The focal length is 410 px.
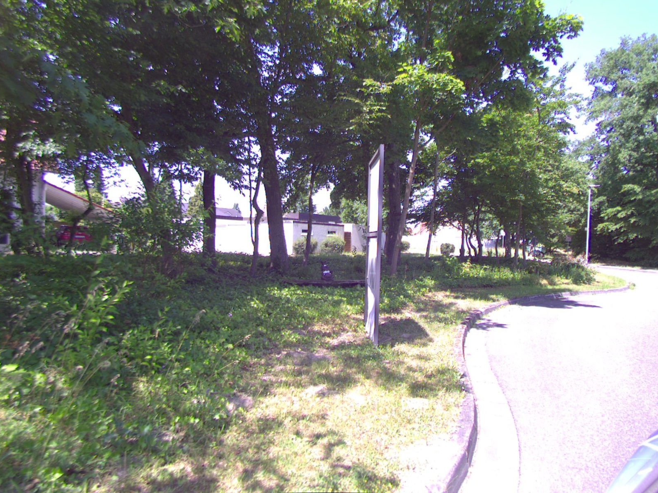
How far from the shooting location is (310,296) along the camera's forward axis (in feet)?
26.4

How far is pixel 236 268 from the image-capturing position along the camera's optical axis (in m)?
12.5

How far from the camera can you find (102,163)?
1191cm

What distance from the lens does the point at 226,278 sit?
10428mm

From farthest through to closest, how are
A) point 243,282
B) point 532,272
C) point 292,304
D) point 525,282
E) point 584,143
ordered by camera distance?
point 584,143, point 532,272, point 525,282, point 243,282, point 292,304

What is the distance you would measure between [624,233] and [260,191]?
37.3 meters

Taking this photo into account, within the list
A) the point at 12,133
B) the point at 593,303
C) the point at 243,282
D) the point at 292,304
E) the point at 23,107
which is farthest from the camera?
the point at 593,303

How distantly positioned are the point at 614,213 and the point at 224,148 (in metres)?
33.7

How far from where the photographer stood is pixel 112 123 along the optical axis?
4101 millimetres

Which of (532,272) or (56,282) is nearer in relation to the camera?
(56,282)

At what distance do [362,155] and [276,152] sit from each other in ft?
9.34

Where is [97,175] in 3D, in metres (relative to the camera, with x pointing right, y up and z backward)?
(-7.07, 2.09, -12.42)

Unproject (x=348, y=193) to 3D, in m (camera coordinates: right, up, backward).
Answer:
(1.12, 2.89, -23.15)

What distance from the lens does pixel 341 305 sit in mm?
7602

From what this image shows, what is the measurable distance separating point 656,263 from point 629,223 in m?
3.66

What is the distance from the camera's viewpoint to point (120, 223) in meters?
5.51

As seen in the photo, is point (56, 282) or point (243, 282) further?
point (243, 282)

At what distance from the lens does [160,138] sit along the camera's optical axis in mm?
7932

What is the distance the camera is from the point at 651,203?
96.9ft

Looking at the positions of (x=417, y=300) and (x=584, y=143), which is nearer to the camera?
(x=417, y=300)

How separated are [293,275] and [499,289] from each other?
6.34 m

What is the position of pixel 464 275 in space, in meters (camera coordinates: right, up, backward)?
(4.69, -0.98, -14.14)

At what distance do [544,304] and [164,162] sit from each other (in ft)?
32.6
